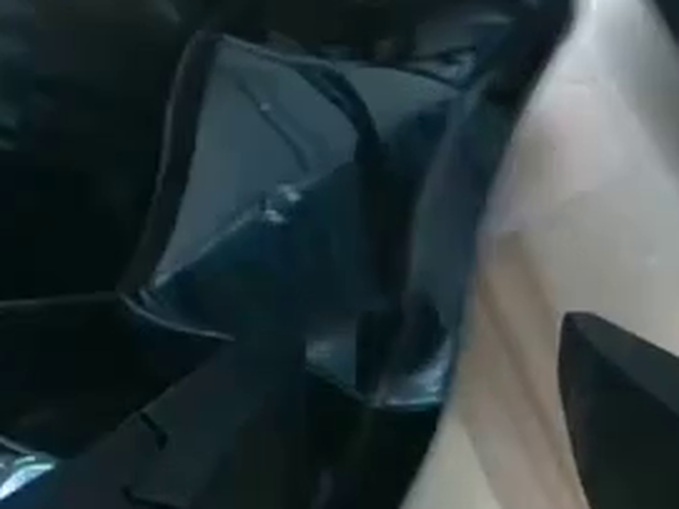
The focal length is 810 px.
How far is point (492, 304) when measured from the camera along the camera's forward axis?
5.28 inches

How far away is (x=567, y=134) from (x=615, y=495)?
6.1cm

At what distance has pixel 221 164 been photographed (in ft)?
0.458

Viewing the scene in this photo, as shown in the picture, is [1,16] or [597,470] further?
[1,16]

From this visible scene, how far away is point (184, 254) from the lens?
0.142 m

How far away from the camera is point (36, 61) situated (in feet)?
0.424

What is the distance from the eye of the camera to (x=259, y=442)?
0.262 feet

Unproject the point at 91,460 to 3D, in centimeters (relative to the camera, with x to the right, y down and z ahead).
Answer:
(-2.0, 1.7, 6.8)

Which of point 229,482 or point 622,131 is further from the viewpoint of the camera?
point 622,131

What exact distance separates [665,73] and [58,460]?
0.109 m

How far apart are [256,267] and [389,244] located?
0.96 inches

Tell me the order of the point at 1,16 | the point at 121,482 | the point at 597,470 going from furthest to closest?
the point at 1,16 → the point at 597,470 → the point at 121,482

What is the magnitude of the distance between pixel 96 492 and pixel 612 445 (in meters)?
0.056

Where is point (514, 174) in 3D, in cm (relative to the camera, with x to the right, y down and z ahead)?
(2.9, -1.3, 13.3)

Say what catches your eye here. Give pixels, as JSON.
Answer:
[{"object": "stacked plate", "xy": [269, 179]}]

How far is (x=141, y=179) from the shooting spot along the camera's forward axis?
140 mm

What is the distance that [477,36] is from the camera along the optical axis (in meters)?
0.106

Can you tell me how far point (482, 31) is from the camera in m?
0.105
